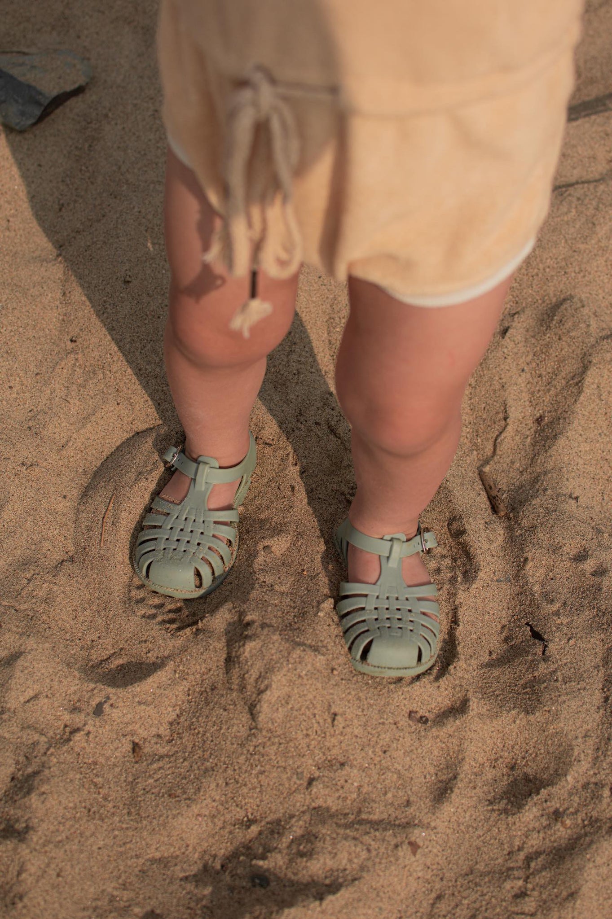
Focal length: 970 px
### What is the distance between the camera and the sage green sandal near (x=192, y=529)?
It's about 67.5 centimetres away.

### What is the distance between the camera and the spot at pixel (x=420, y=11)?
It's about 39.9 centimetres away.

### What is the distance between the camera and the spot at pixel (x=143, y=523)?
It's about 68.5 centimetres away.

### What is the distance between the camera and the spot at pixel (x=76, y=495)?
It's about 70.9 centimetres away.

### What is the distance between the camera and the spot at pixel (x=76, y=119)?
It's about 92.5 centimetres away.

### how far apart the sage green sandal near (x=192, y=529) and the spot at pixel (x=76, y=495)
I'd say 9.8 centimetres.

